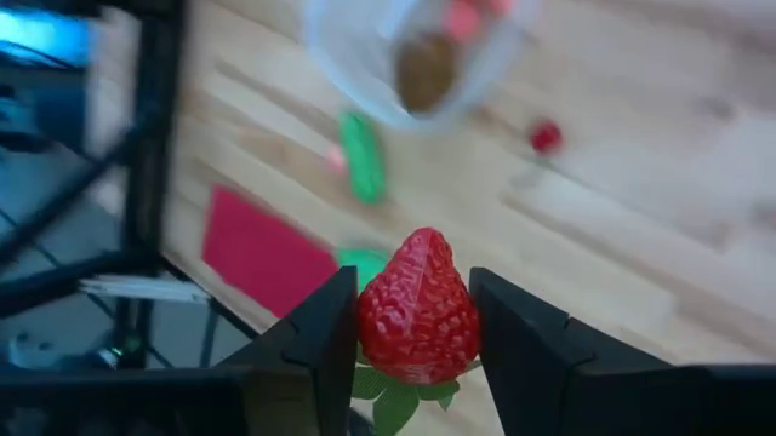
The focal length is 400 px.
Straight-line range from the fingertips to the small red strawberry at <418, 320>: 0.7 in.
The planar move that aligns the end effector with the red cherry at <546, 135> is 4.3 in to the right and 0.4 in up.
